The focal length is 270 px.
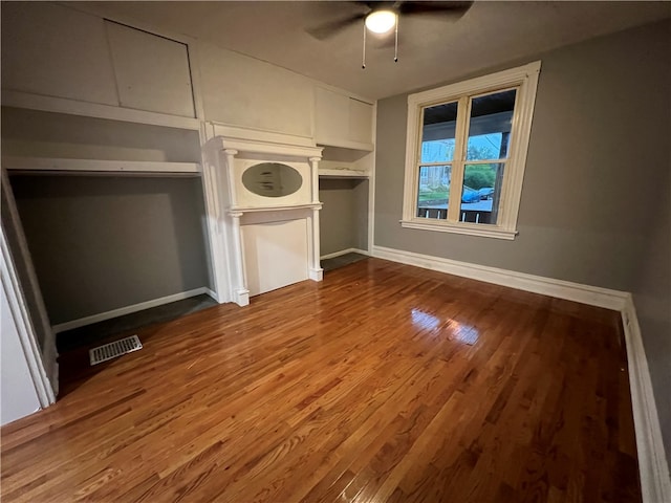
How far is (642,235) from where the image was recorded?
2438 millimetres

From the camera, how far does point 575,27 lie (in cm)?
229

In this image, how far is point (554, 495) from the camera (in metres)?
1.10

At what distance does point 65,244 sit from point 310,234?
7.63ft

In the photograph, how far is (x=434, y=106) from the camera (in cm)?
363

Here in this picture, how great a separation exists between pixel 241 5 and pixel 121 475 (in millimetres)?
2916

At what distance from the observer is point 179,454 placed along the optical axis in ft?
4.23

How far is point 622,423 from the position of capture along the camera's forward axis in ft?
4.65

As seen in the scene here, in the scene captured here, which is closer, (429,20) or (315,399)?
(315,399)

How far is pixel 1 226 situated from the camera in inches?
55.1

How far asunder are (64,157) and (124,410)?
206 centimetres

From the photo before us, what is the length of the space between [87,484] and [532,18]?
4011 millimetres

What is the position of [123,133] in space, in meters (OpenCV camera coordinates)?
(-1.92, -1.07, 2.44)

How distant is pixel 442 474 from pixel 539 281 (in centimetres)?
269

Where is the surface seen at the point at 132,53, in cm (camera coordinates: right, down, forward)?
(-162, -158, 215)

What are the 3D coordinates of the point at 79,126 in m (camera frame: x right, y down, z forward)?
(-2.14, -1.05, 2.25)

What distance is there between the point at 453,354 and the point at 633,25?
3.13m

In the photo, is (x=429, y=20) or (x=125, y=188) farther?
(x=125, y=188)

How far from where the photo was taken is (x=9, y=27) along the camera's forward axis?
1745 mm

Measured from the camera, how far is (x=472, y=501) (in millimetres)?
1082

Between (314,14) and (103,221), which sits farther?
(103,221)

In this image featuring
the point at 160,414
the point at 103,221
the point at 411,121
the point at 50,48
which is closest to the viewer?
the point at 160,414

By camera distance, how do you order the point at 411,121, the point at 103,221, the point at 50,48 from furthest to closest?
the point at 411,121
the point at 103,221
the point at 50,48
